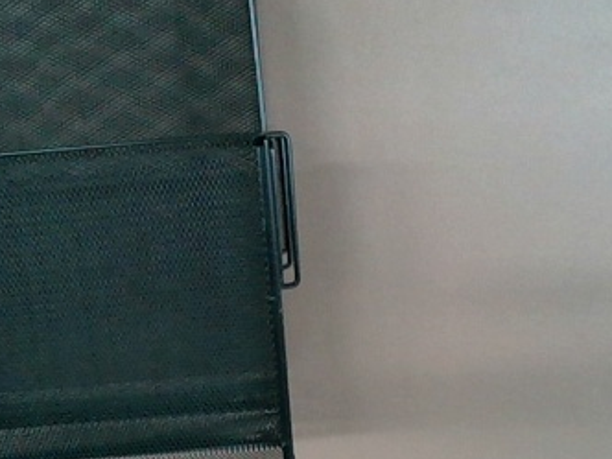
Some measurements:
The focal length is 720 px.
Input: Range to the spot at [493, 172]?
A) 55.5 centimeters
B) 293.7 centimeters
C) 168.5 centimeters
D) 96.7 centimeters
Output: A
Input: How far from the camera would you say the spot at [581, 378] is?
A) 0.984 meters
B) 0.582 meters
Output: B
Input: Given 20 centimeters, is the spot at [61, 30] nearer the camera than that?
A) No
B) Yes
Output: A
